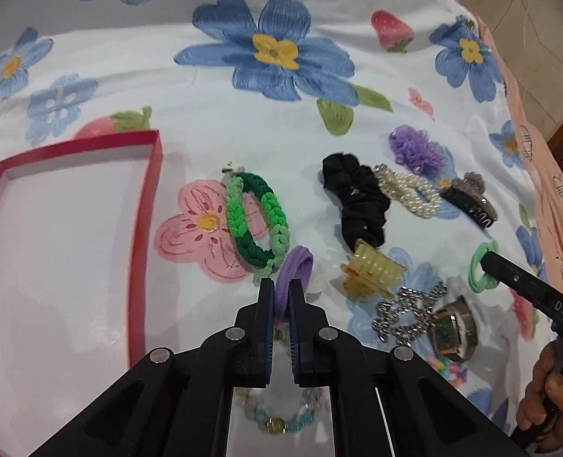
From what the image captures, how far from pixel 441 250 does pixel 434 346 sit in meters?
0.097

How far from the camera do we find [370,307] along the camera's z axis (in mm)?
163

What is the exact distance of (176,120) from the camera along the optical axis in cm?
19.8

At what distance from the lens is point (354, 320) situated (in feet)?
0.511

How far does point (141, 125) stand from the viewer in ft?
0.601

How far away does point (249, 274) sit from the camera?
155 mm

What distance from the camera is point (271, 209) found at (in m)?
0.171

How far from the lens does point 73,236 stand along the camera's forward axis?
5.25 inches

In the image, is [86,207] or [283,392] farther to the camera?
[86,207]

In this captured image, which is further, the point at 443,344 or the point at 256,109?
the point at 256,109

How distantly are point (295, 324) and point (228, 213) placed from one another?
0.099 meters

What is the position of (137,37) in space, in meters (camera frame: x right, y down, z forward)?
(-0.201, -0.265, 0.217)

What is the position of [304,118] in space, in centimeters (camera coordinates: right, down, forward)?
(2.4, -11.5, 23.7)

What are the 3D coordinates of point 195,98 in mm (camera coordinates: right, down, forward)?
(-89, -134, 216)

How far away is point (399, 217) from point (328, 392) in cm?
16.3

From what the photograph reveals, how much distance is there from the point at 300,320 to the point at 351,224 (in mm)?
99

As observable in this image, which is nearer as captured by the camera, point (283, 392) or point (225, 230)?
point (283, 392)

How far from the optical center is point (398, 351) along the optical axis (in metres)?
0.066

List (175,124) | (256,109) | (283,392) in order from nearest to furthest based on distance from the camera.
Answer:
(283,392) < (175,124) < (256,109)

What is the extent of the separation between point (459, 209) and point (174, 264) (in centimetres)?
31.8

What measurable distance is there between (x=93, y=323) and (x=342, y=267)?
166mm

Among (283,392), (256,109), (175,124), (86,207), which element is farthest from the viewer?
(256,109)

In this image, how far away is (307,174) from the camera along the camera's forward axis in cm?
20.6
